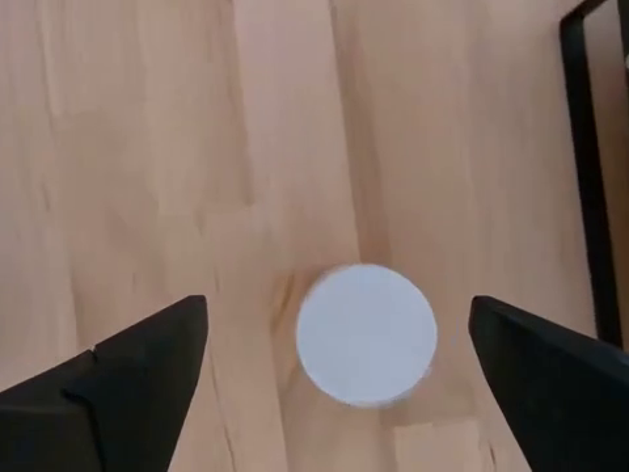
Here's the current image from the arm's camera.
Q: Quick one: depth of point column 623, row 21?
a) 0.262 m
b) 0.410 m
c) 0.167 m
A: c
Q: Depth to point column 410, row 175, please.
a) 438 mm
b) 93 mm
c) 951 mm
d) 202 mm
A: d
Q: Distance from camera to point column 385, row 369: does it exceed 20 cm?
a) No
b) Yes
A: a
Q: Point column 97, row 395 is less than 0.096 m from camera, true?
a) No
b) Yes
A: b
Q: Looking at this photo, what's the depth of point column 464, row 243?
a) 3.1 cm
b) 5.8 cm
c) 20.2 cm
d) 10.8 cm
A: c
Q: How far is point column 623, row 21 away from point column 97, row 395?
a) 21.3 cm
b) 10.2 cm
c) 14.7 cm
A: a
